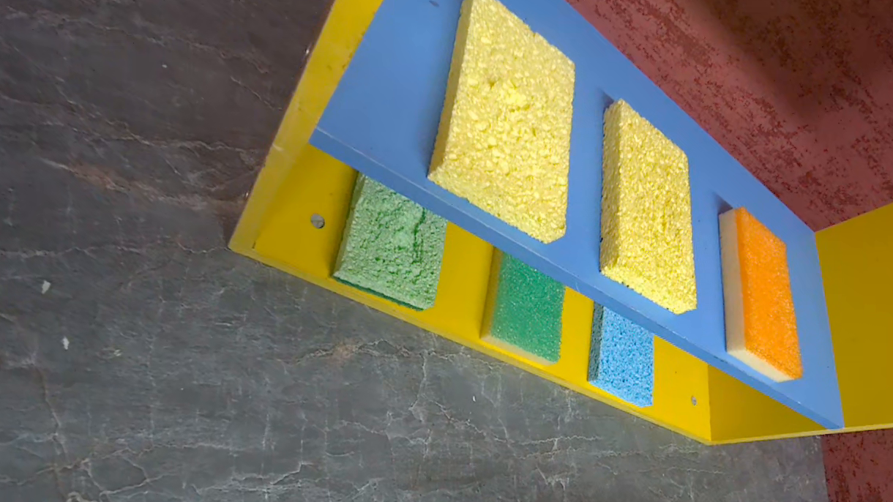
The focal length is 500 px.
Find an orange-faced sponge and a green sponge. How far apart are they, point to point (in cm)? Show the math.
Orange-faced sponge: pixel (763, 336), depth ~ 35.9 cm
Green sponge: pixel (391, 245), depth ~ 34.6 cm
Offset in the image plane ~ 27.3 cm
Depth offset = 35.9 - 34.6 = 1.3 cm
Total distance = sqrt(offset in the image plane**2 + depth offset**2) = sqrt(27.3**2 + 1.3**2) = 27.3 cm
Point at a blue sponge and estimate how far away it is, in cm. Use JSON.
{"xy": [621, 342], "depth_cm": 47.8}
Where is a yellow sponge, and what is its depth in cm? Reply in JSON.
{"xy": [509, 102], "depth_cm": 26.6}
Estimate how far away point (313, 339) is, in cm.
32.9
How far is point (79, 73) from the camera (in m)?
0.288
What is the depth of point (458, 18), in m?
0.279
